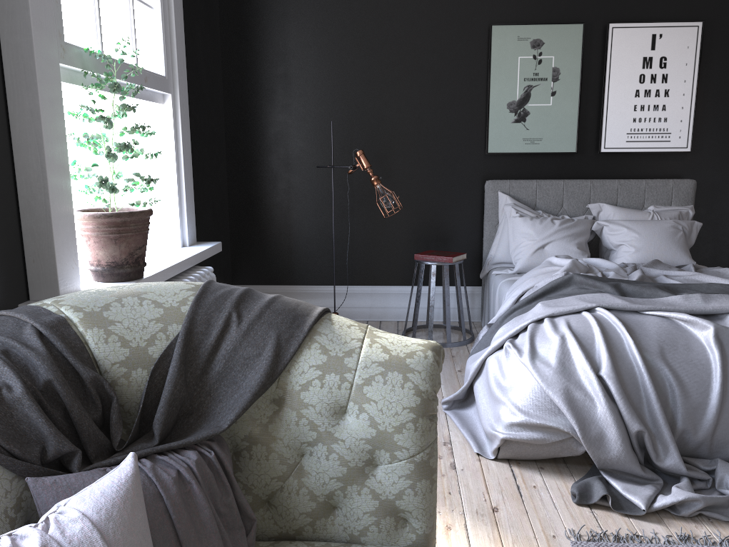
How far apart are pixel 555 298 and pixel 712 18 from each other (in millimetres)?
3342

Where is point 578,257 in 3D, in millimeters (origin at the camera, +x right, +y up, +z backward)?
(1668, 125, -4935)

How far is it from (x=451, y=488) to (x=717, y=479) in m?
1.20

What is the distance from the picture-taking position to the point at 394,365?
1814 millimetres

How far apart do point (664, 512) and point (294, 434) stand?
1.83 meters

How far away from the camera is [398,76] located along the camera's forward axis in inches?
218

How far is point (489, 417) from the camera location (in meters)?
3.29

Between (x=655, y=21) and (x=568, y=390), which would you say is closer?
(x=568, y=390)

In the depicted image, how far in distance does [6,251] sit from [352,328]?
1537 mm

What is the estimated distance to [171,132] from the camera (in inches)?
162

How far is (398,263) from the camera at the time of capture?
5.84 metres

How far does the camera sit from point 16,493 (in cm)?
135

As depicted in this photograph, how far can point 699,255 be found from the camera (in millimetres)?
5680

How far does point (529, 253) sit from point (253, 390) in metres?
3.66

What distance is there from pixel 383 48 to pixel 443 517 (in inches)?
162

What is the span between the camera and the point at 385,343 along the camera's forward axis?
1.88 metres

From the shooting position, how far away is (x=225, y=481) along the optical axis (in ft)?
5.28

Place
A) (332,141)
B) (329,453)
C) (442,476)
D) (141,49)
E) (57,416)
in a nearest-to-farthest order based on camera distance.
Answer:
(57,416), (329,453), (442,476), (141,49), (332,141)

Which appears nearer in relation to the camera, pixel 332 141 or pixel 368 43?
pixel 332 141

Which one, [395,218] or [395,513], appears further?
[395,218]

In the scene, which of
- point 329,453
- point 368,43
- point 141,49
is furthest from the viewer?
point 368,43

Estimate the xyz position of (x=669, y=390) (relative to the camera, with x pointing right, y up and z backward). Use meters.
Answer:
(1.46, -0.56, -3.03)

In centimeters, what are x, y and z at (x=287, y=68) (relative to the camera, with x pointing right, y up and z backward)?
(-68, 179, -558)
